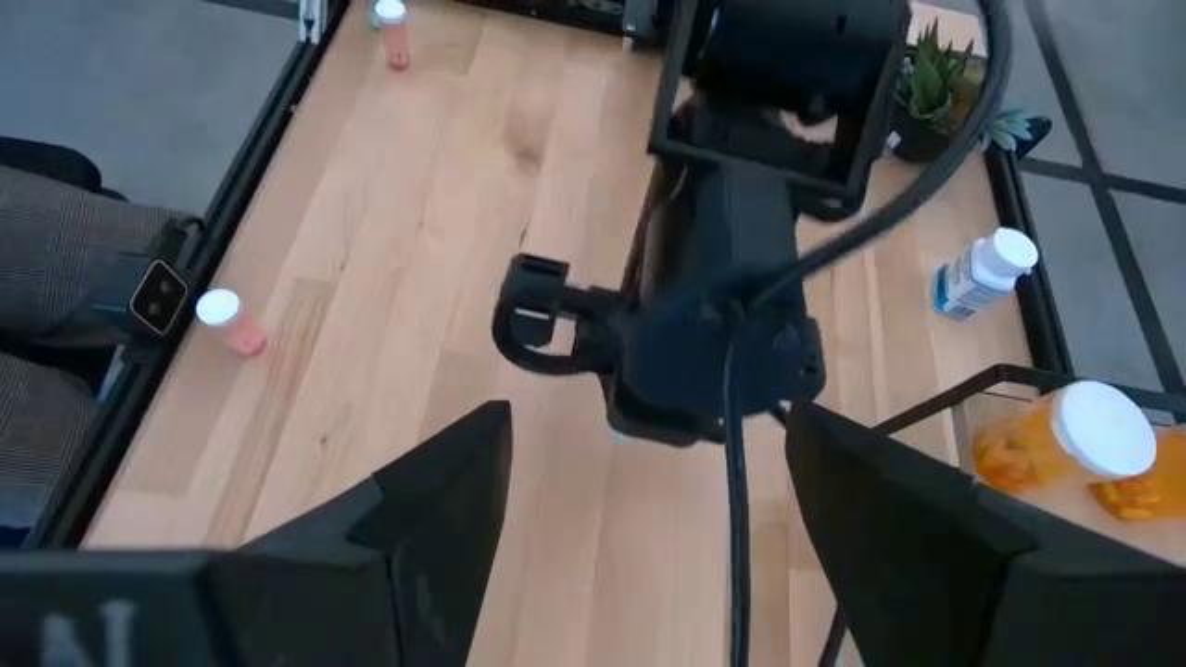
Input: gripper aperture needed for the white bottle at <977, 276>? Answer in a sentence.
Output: It's about 1.9 inches across.
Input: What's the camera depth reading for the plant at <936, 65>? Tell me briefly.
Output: About 22.2 inches from the camera.
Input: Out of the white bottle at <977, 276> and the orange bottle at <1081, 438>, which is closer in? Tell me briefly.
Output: The orange bottle, by the look of it.
